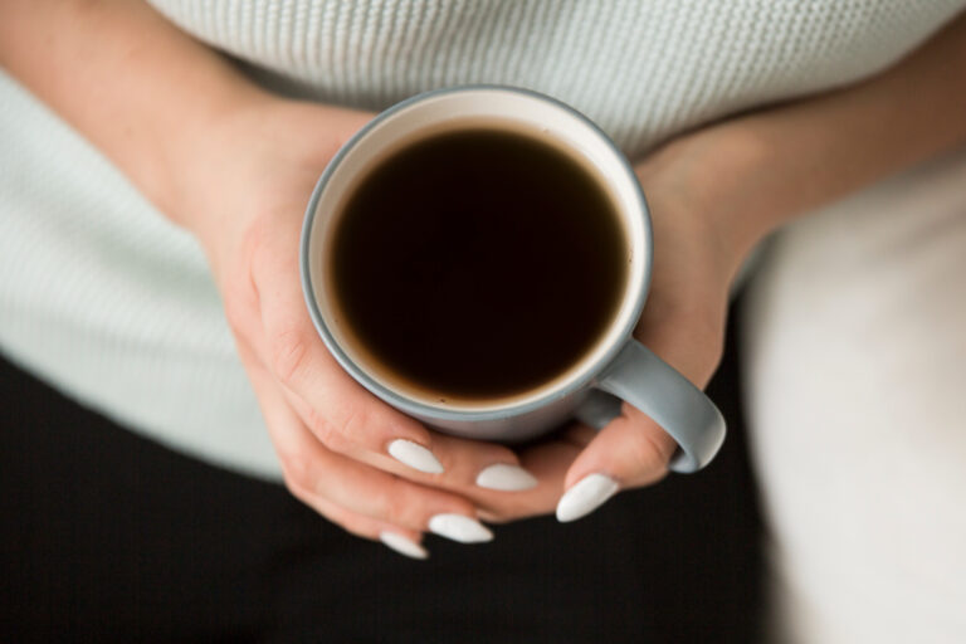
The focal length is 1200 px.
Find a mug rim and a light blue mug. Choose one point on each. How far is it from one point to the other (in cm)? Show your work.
Mug rim: at (507, 408), depth ≈ 28.8 cm
Light blue mug: at (598, 365), depth ≈ 28.4 cm
Offset in the image plane ≈ 2.4 cm
Depth offset = 28.8 − 28.4 = 0.4 cm
Distance = √(offset in the image plane² + depth offset²) = √(2.4² + 0.4²) = 2.4 cm
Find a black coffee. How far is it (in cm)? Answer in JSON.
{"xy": [479, 262], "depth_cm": 32.1}
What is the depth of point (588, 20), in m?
0.36
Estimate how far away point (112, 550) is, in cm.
41.8
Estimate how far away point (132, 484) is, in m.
0.42
